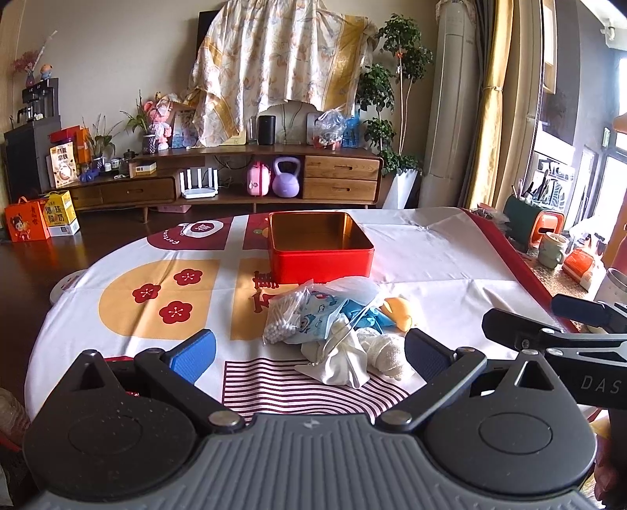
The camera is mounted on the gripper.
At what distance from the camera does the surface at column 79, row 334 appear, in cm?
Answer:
34.3 cm.
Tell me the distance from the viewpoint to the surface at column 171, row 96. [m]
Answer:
1.637 m.
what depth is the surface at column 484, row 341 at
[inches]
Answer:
15.7 in.
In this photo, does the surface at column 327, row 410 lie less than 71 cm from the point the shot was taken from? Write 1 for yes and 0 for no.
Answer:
1
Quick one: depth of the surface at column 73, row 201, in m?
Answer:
1.596 m.
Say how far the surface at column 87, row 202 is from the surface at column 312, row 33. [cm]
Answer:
194.0 cm.
